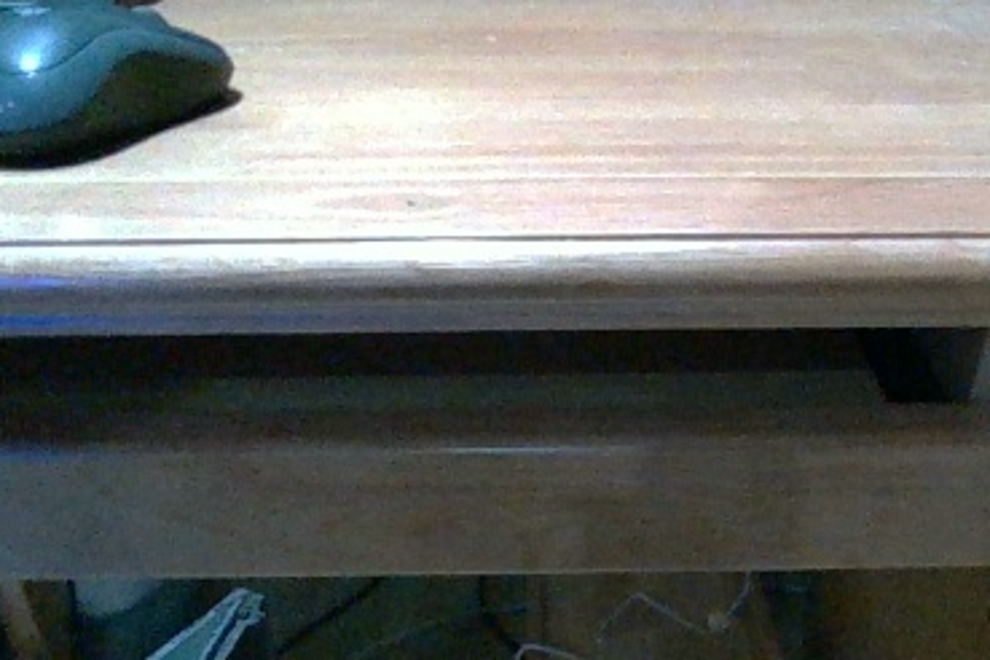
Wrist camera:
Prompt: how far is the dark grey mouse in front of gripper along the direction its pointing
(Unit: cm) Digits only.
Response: 24.0

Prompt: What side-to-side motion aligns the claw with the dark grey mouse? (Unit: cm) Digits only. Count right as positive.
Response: -16.6

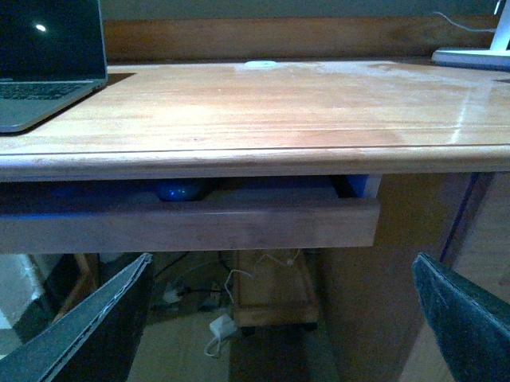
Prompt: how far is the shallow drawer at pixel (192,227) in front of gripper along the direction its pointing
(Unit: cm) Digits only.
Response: 17.5

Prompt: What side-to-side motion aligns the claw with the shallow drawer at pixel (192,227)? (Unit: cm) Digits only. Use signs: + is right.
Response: -7.0

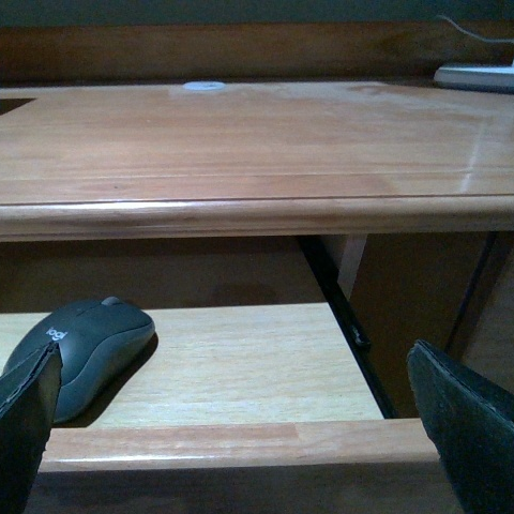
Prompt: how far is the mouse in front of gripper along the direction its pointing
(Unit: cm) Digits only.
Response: 9.3

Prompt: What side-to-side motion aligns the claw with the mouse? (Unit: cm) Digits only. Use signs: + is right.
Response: -6.6

